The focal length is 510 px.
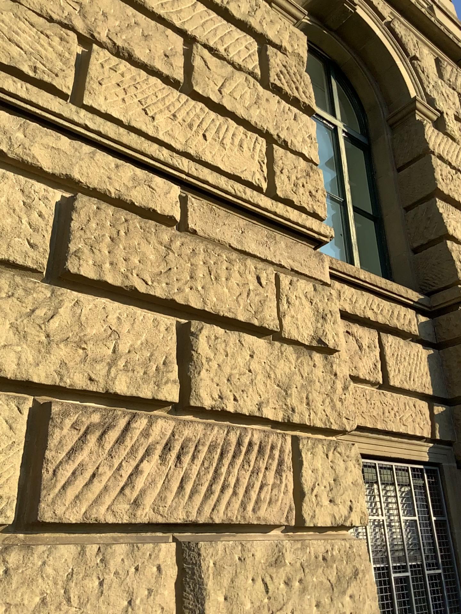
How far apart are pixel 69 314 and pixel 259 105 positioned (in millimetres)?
2294

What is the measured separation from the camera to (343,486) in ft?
8.98

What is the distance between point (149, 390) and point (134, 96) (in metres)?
1.71

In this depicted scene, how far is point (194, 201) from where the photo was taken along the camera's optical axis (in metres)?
2.94

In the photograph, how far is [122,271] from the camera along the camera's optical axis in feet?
7.87

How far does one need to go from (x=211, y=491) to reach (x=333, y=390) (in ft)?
3.82

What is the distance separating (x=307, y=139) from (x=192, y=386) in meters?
2.34

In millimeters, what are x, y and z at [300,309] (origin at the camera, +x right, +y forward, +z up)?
(429, 3104, -54)

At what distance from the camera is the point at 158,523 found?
2.10 m

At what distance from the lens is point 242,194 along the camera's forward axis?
3203 mm

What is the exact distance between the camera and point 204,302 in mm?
2654

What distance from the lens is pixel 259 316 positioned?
286 cm

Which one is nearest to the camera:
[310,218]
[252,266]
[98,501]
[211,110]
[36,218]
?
[98,501]

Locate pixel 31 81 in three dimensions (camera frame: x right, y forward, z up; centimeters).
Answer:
(-97, 251, 108)

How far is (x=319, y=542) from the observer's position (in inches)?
98.1

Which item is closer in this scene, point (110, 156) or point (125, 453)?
point (125, 453)

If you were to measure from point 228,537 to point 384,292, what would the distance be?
2663mm

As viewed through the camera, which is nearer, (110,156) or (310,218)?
(110,156)

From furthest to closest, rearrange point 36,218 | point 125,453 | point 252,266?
point 252,266
point 36,218
point 125,453

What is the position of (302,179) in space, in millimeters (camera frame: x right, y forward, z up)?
(521, 3648, 863)

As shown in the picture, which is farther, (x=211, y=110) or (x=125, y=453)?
(x=211, y=110)

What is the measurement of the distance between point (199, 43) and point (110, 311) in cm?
218

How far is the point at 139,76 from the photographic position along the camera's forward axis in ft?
9.83
